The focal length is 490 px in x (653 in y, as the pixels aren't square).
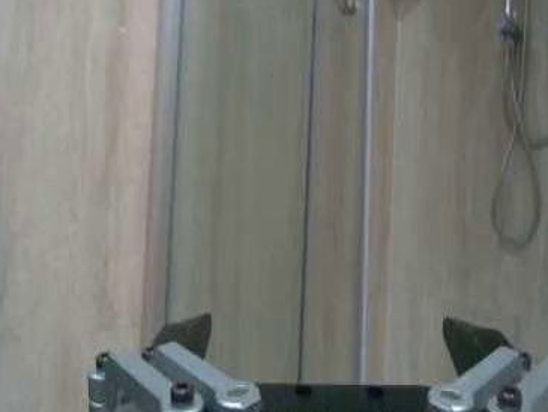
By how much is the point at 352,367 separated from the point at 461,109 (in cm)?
91.0

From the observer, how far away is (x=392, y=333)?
152.4 centimetres

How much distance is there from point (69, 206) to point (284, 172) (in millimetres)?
389

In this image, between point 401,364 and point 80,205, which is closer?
point 80,205

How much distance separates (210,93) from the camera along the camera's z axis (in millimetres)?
878

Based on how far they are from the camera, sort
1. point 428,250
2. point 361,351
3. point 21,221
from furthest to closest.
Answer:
1. point 428,250
2. point 21,221
3. point 361,351

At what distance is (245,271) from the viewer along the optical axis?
0.79 metres

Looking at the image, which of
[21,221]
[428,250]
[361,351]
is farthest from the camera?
[428,250]

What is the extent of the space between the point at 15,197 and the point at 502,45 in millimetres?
1198

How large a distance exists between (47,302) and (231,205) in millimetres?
333

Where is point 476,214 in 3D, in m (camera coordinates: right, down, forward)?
(0.570, 0.017, 1.342)

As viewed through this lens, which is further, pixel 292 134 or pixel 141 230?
pixel 141 230

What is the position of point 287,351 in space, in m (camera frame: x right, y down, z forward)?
(0.020, 0.158, 0.723)

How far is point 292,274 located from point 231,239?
14.3 cm

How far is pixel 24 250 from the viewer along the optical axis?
0.82m

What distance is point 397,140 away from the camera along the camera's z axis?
1.53 metres

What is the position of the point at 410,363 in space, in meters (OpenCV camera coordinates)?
(0.415, 0.355, 1.478)

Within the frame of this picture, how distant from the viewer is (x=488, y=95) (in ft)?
4.35

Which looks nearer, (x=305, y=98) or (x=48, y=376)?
(x=305, y=98)

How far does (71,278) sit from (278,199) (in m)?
0.39

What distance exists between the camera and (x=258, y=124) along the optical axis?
783 mm

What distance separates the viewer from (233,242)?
0.82 m

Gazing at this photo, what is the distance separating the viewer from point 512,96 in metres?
1.27
